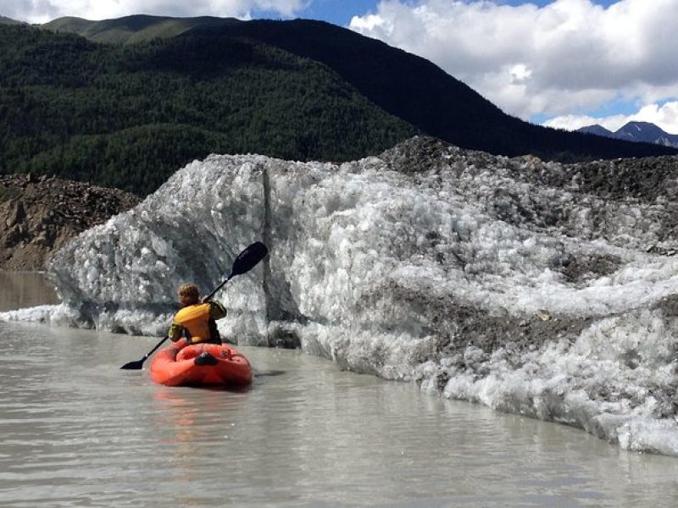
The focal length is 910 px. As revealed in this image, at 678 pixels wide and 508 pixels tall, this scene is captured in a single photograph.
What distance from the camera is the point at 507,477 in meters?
5.91

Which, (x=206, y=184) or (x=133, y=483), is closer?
(x=133, y=483)

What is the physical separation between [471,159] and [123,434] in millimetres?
7813

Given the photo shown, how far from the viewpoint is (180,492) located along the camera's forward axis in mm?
5559

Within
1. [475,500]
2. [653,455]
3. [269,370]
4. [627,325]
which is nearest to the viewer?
[475,500]

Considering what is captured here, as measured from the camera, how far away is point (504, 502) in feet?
17.7

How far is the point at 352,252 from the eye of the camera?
443 inches

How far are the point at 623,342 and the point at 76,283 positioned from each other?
11289mm

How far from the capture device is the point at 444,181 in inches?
514

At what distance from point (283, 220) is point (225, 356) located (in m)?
3.34

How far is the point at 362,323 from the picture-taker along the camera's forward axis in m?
10.8

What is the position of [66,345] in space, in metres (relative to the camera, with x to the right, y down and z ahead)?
(-4.26, 1.42, 14.23)

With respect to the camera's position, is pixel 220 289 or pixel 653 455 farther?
pixel 220 289

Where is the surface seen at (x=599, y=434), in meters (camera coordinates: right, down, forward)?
(2.03, 1.41, 7.10)

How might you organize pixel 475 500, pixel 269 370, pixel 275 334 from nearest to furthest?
pixel 475 500
pixel 269 370
pixel 275 334

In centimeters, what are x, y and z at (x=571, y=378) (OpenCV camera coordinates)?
(198, 106, 774)

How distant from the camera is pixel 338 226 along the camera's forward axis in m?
11.7

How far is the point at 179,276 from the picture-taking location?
14914mm

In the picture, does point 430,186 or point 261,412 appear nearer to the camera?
point 261,412

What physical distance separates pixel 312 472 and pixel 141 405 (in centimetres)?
330

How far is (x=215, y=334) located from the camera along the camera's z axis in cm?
1107

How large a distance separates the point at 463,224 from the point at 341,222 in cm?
156

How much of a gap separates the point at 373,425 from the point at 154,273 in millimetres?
8242
